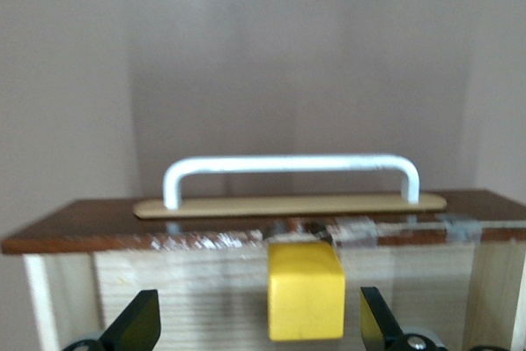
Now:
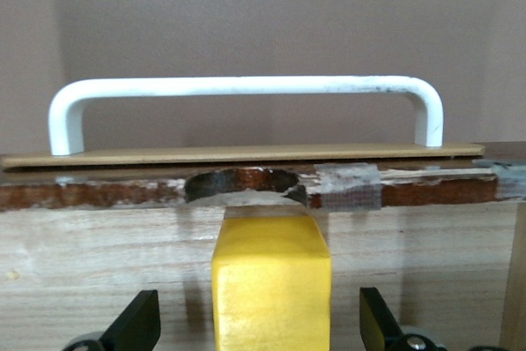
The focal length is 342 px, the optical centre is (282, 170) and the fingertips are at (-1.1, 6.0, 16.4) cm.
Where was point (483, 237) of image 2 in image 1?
[451, 257]
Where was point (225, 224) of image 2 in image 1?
[271, 248]
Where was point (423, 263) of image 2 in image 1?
[408, 275]
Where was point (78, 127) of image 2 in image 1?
[179, 188]
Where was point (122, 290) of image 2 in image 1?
[193, 293]
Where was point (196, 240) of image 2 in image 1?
[248, 258]
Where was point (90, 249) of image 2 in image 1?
[173, 264]
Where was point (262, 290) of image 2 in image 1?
[300, 295]
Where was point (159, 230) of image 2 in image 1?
[222, 251]
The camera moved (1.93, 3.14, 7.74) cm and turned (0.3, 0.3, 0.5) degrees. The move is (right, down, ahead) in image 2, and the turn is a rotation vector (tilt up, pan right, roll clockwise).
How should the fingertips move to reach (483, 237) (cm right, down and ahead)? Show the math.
Same point in image 1: (451, 257)
Lens distortion: small
Without the rotation = (451, 257) rotated by (-0.3, -0.3, -0.5) degrees = (450, 257)
Parallax in x = 450 - 483 = -33 px
Pixels from centre = 450 - 282 = 168 px
Depth = (focal length * move right - pixels from centre * move ahead) / parallax = (342 * 1.93 - 168 * 7.74) / (-33) = (660.06 - 1300.32) / (-33) = -640.26 / (-33) = 19.4 cm
Right of the camera = (x - centre x) * depth / focal length = (483 - 282) * 19.4 / 342 = 11.4 cm
Down from the camera = (y - centre y) * depth / focal length = (237 - 170) * 19.4 / 342 = 3.8 cm
From the fingertips = (right, down, depth) - fingertips = (11.4, 3.8, 19.4) - (-1.1, 6.0, 16.4) = (12.5, -2.2, 3.0) cm
Would the fingertips close on that exact spot? no
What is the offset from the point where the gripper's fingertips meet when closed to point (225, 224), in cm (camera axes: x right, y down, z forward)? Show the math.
Same point in image 1: (271, 248)
Lens distortion: small
Without the rotation = (271, 248) rotated by (-0.3, -0.3, -0.5) degrees = (270, 250)
Parallax in x = 270 - 225 = 45 px
Pixels from centre = 270 - 282 = -12 px
Depth = (focal length * move right - pixels from centre * move ahead) / parallax = (342 * 1.93 - (-12) * 7.74) / 45 = (660.06 - (-92.88)) / 45 = 752.94 / 45 = 16.7 cm
Right of the camera = (x - centre x) * depth / focal length = (225 - 282) * 16.7 / 342 = -2.8 cm
Down from the camera = (y - centre y) * depth / focal length = (224 - 170) * 16.7 / 342 = 2.6 cm
From the fingertips = (right, down, depth) - fingertips = (-2.8, 2.6, 16.7) - (-1.1, 6.0, 16.4) = (-1.7, -3.4, 0.3) cm
Would the fingertips close on that exact spot? no
